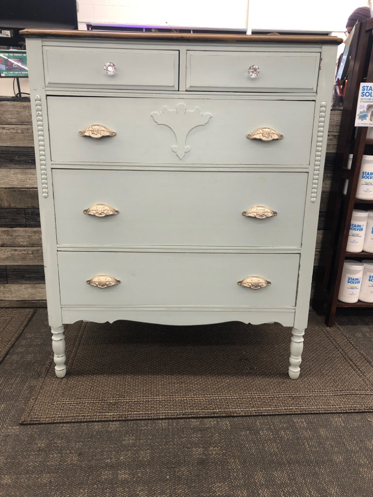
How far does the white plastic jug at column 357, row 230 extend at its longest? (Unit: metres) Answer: I'd say 0.17 meters.
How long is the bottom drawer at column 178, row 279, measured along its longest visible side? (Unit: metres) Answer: Roughly 0.77 meters at its longest.
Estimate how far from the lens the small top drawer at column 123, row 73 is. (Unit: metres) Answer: Approximately 1.49 meters.
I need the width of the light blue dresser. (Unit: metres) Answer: Around 0.89 meters, I'd say.
